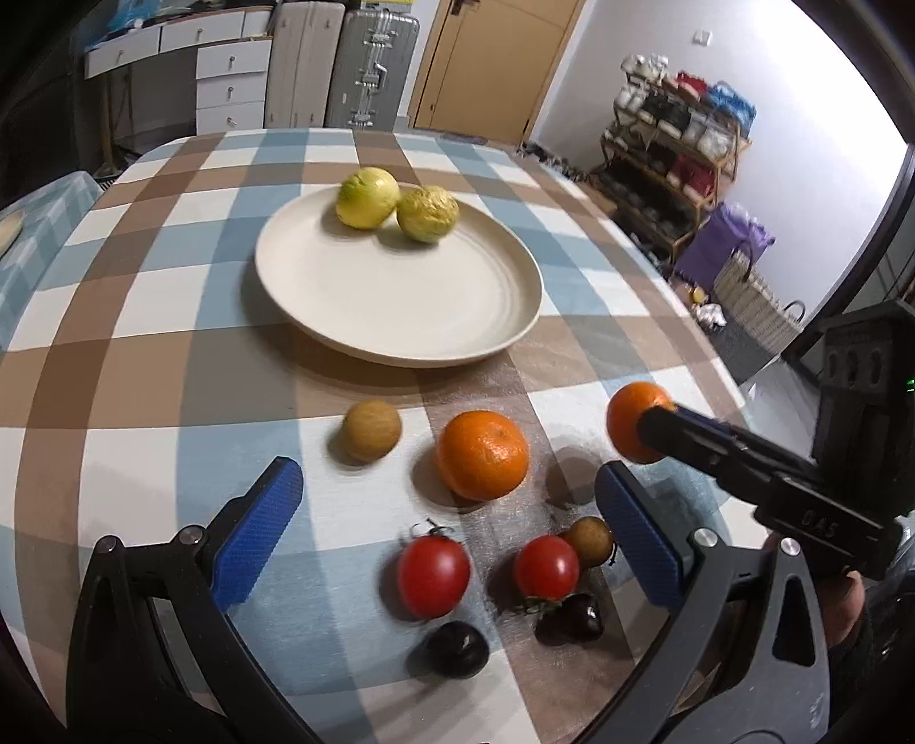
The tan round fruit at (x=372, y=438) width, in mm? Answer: 29mm
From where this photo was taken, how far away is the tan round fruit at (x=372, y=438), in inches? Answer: 6.4in
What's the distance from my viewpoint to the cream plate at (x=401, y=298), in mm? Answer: 262mm
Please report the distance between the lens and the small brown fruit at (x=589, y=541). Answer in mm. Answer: 156mm
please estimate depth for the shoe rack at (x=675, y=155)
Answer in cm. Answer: 131.7cm
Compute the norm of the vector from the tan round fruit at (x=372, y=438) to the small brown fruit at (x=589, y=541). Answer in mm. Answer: 125mm
